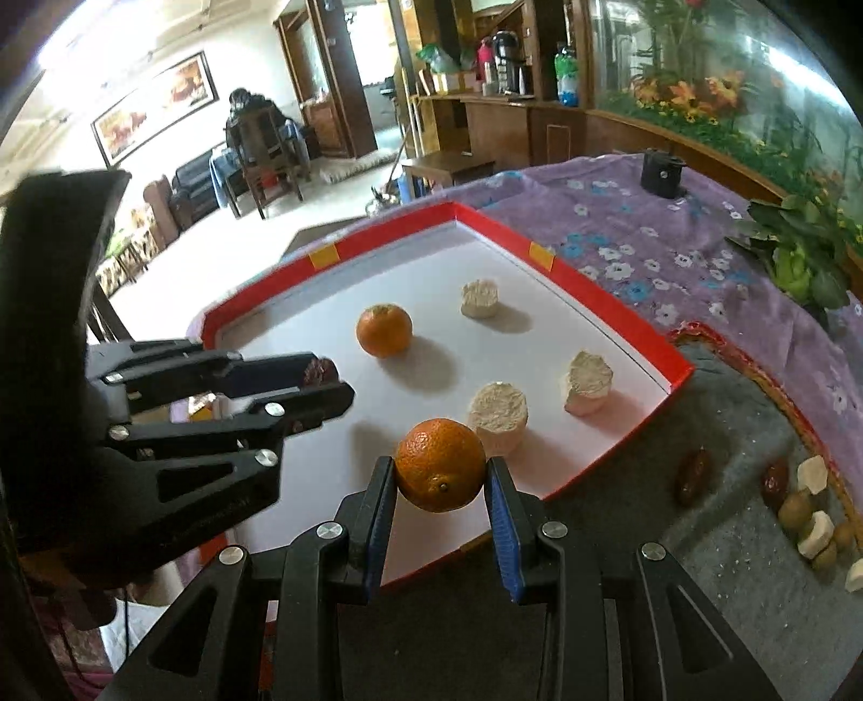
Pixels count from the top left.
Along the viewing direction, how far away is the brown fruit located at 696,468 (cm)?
12.5 centimeters.
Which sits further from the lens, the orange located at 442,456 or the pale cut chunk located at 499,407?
The farther one is the pale cut chunk.
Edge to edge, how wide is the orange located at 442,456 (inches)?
Roughly 1.2 inches.
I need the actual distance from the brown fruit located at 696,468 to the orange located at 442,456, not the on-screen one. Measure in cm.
My estimate is 13.1 centimeters.
